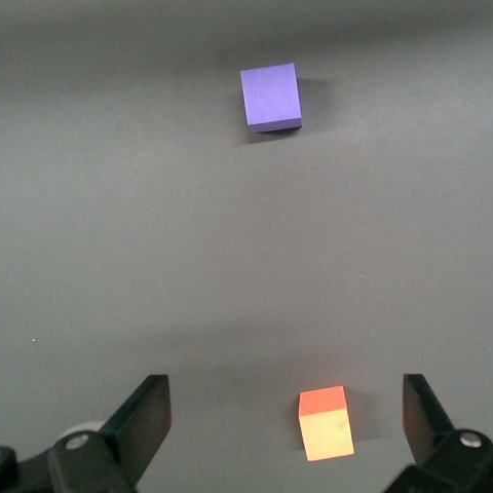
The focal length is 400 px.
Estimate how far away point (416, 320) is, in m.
0.538
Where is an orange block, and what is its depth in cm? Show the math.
Pixel: (324, 408)
Edges: (301, 427), (348, 419)
Size in the image = sqrt((348 - 301)**2 + (427 - 419)**2) = 48 px
Actual size ~ 6.0 cm
Depth = focal length * actual size / size in the image = 400 * 6.0 / 48 = 50.0 cm
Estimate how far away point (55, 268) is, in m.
0.538
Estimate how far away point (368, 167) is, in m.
0.511
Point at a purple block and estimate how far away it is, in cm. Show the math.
Pixel: (271, 97)
Edges: (245, 102), (298, 94)
Size in the image = sqrt((298 - 245)**2 + (102 - 94)**2) = 54 px
Actual size ~ 6.0 cm
Depth = focal length * actual size / size in the image = 400 * 6.0 / 54 = 44.4 cm
